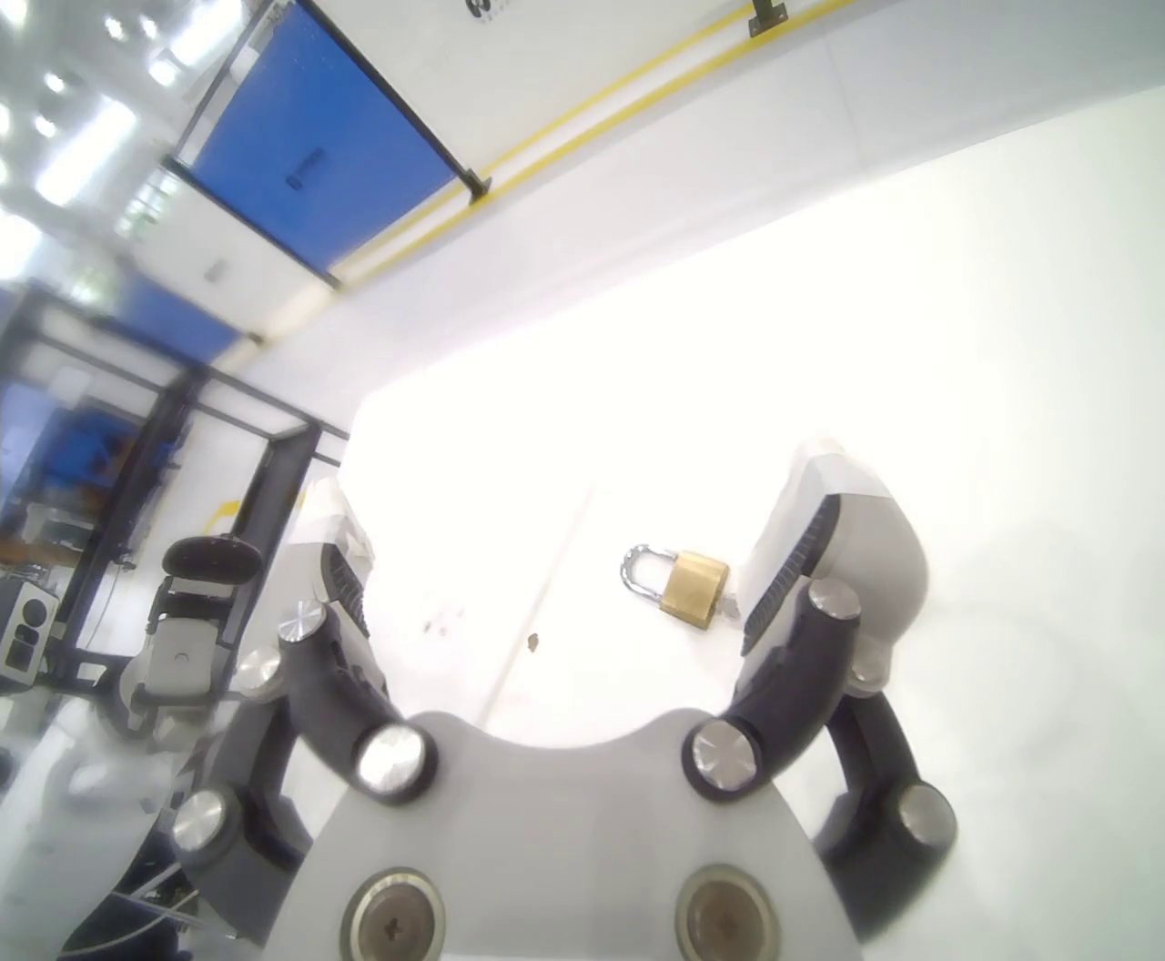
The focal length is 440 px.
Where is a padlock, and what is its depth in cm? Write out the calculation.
Location: (697, 579)
Edge pixels: (659, 607), (685, 551)
Span in pixels = √((685 − 659)² + (607 − 551)²) = 62 px
Physical span ≈ 4.2 cm
Distance from the camera = focal length × physical span ÷ span in pixels = 440 × 4.2 ÷ 62 = 29.8 cm
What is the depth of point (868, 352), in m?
0.29
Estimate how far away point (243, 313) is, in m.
3.45
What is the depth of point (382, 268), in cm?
285.5
